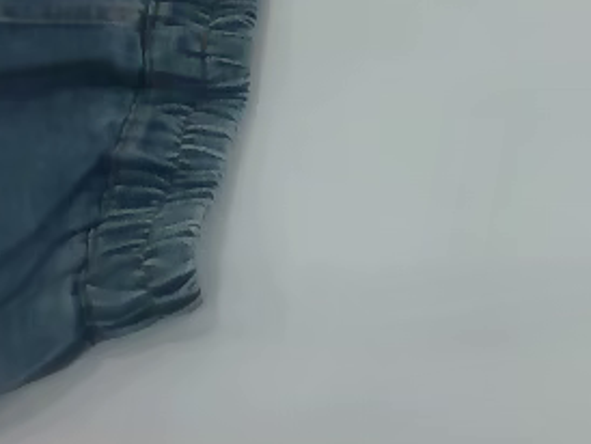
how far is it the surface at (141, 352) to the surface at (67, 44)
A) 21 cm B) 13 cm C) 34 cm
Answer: B
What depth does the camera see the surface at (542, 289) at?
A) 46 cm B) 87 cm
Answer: A
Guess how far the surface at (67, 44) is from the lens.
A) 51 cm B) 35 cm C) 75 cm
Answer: A
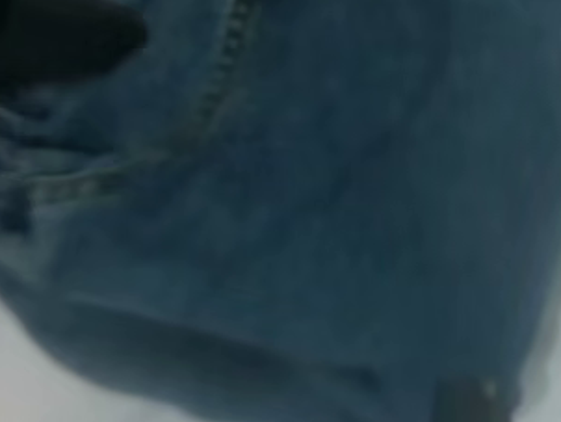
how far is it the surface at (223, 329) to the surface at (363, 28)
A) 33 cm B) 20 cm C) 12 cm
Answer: C
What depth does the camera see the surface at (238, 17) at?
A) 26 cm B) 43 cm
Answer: B
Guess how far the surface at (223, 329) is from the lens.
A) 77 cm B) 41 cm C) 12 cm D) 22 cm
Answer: B
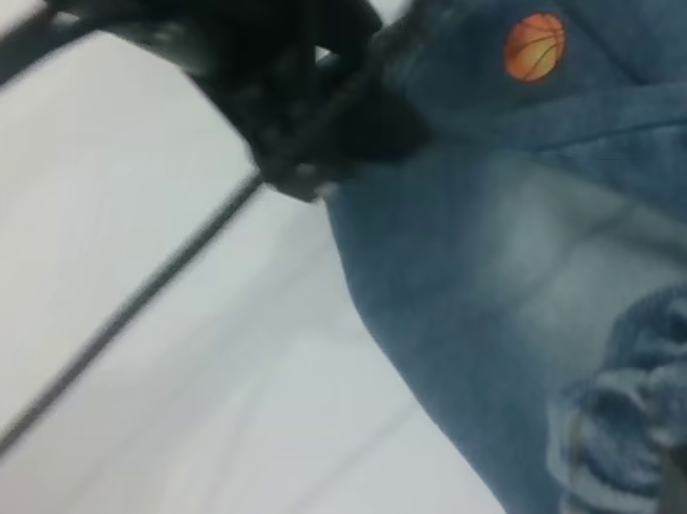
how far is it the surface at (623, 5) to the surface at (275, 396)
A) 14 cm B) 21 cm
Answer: B
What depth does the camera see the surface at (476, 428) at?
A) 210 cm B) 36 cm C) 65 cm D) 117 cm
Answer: B
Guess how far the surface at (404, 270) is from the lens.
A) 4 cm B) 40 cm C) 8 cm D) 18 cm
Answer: B
